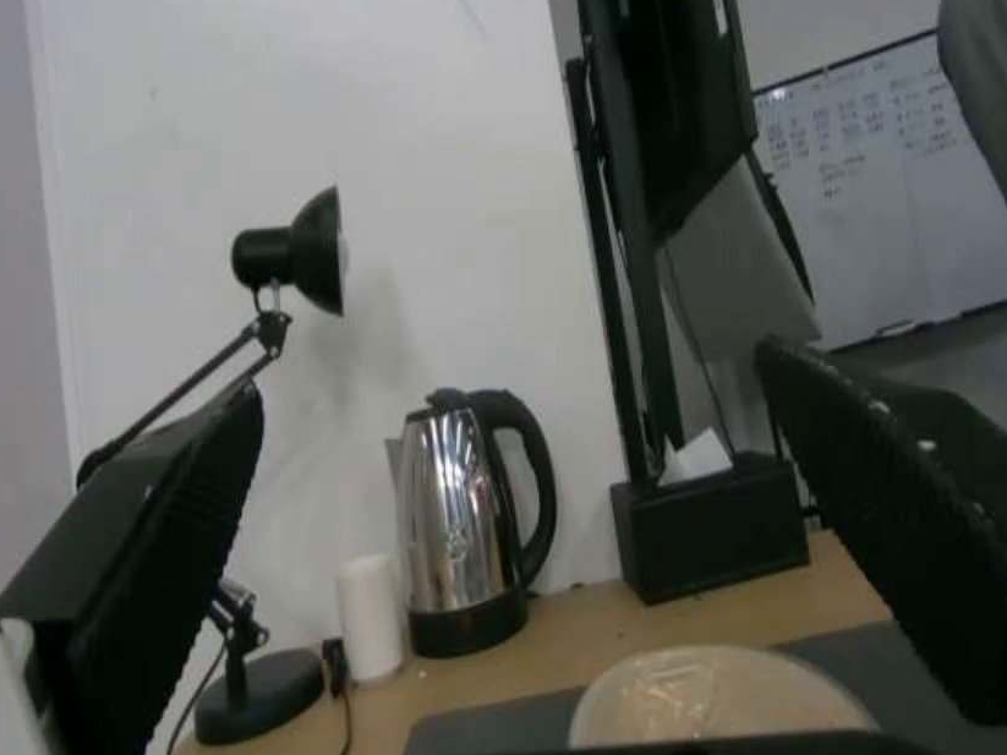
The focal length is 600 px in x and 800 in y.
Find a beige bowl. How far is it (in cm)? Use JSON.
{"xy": [674, 694], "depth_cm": 38.6}
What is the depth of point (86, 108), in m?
0.965
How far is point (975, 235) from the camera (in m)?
2.386
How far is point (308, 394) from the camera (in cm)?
88.7
